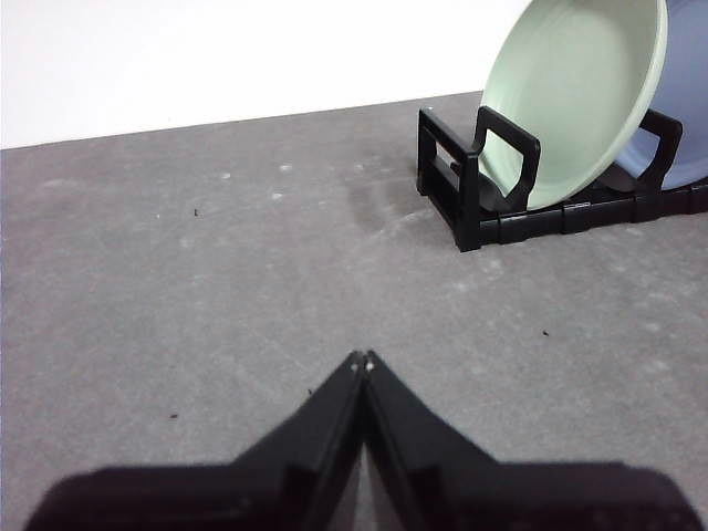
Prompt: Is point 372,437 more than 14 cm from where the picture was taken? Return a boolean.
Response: False

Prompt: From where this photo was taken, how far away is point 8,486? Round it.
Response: 24 cm

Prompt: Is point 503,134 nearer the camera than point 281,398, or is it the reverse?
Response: Point 281,398

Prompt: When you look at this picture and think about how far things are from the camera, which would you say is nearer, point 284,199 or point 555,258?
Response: Point 555,258

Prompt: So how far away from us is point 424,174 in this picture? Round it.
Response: 47 cm

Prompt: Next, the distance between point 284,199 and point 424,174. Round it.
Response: 13 cm

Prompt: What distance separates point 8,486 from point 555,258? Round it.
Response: 36 cm

